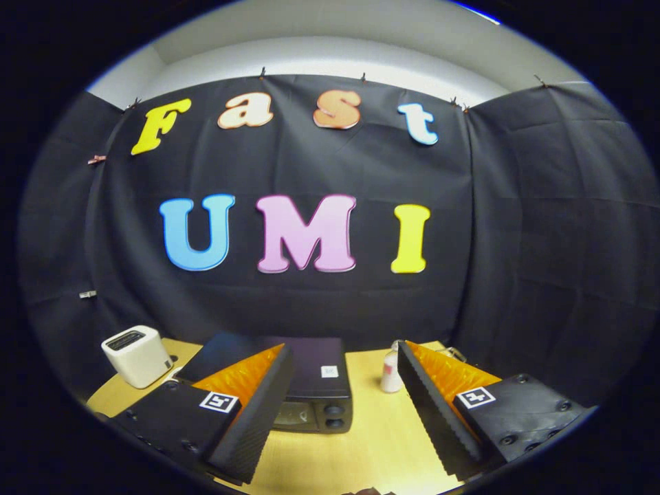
Point (355, 103) is how far from the camera? 804 millimetres.
What's the z-distance of point (437, 234) from the camera? 876 millimetres.
Point (489, 168) vs point (214, 124): is the first one farther from the camera? Yes.
Which object has the greater depth, point (309, 362) or point (205, 146)? Point (205, 146).
What depth does the camera see point (273, 327) at? 780 millimetres.
Quick check: how far is point (273, 327) from point (355, 103)? 1127 millimetres.
